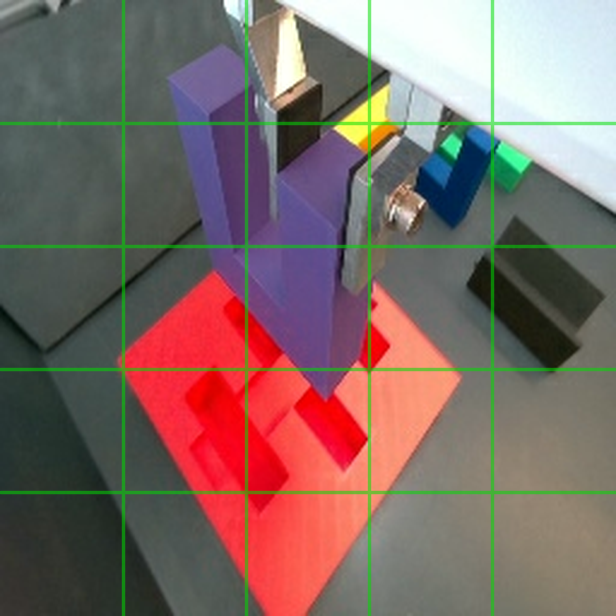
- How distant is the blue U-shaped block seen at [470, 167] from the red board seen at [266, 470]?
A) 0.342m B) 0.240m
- A
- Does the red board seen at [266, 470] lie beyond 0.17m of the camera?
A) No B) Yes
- B
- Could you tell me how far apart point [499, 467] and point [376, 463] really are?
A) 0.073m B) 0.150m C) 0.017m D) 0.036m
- B
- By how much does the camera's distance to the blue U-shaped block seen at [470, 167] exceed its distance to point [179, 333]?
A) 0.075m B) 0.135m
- A
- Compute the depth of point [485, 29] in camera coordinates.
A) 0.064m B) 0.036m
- A
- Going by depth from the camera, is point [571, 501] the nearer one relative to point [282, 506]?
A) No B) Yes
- A
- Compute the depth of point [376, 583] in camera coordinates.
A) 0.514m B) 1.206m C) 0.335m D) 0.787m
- C
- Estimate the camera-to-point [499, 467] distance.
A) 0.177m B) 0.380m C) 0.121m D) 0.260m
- B
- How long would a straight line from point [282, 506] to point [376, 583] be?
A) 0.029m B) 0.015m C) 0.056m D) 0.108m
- D
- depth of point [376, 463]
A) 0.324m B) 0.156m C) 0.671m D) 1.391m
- A
